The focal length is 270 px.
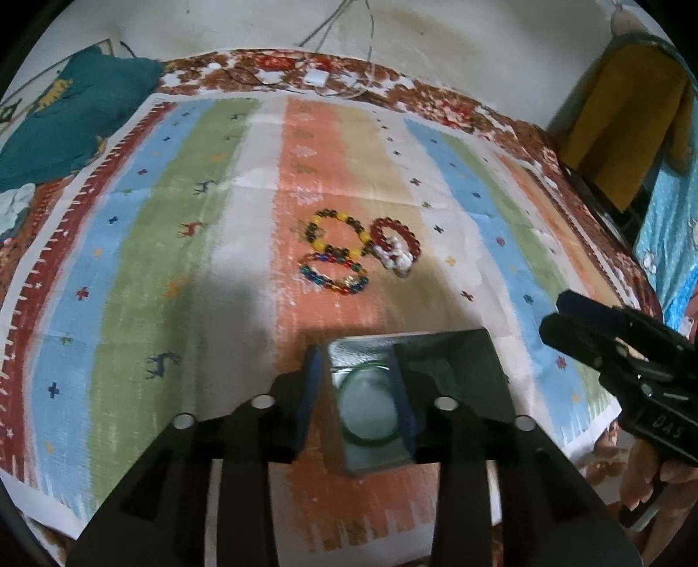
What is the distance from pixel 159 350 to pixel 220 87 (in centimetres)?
73.8

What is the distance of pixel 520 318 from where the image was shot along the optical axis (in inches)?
12.88

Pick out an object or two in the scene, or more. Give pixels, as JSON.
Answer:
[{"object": "box", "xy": [375, 465]}, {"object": "yellow cloth", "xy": [619, 118]}, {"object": "green bangle", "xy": [369, 441]}]

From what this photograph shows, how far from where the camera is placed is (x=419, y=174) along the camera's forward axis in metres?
0.468

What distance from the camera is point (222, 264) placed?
0.253 m

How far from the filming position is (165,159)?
0.326m

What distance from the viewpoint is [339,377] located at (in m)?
0.223

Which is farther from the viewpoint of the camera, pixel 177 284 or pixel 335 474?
pixel 177 284

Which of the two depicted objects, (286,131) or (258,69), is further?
(258,69)

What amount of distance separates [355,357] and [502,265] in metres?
0.309

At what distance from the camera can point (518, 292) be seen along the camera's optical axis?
1.181ft

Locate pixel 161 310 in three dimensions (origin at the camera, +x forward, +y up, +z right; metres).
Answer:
(0.205, -0.021, -0.181)

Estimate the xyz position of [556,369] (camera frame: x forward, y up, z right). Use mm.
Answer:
(288, -115, 288)

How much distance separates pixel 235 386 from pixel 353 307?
0.137 metres

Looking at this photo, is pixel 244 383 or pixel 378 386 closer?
pixel 244 383

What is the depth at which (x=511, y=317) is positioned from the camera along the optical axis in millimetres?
321

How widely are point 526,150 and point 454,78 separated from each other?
42.9 cm

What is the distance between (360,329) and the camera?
0.846 feet
